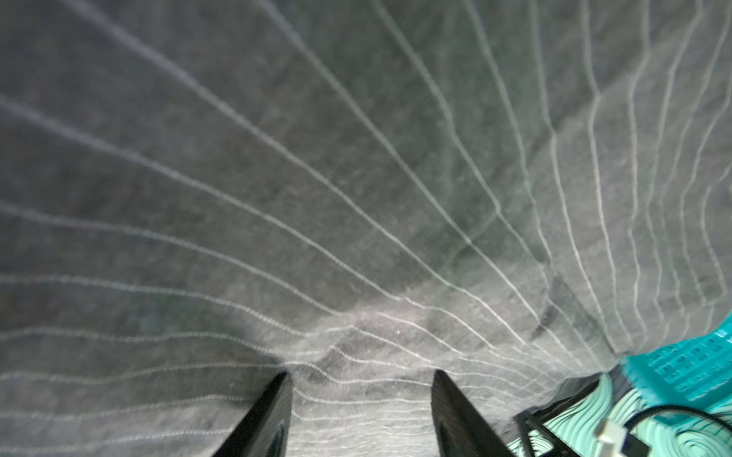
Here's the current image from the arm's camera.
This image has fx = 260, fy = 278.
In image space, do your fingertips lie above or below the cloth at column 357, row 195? below
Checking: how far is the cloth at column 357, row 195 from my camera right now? 58 mm
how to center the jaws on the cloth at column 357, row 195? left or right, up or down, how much left: 0 mm; up: 69 mm
